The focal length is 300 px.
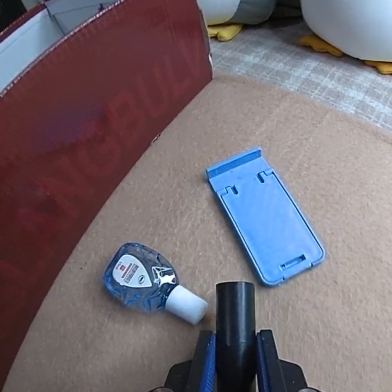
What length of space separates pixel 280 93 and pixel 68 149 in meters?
0.154

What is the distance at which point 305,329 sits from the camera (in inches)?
4.82

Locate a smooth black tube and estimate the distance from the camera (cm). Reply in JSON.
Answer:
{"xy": [234, 337], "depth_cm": 10.1}

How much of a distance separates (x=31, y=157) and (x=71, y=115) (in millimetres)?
29

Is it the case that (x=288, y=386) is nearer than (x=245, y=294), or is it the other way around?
(x=288, y=386)

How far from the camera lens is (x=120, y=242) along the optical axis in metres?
0.171

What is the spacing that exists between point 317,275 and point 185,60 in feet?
0.542

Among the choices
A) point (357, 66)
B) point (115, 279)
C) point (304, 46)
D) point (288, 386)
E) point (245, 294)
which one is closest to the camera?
point (288, 386)

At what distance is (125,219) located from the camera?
179mm

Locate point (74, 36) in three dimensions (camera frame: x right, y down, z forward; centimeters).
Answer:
(-6.0, -8.0, 12.0)

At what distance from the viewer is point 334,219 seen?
0.490 ft

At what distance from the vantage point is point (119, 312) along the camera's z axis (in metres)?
0.148

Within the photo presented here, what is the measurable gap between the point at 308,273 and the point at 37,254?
0.489 ft

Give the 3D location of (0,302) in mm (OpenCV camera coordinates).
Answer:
(-112, 51, 131)

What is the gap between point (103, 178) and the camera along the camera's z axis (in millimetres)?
180

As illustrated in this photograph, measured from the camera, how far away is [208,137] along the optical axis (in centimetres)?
20.0

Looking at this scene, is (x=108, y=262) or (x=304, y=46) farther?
(x=304, y=46)

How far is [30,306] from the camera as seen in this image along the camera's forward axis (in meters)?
0.153
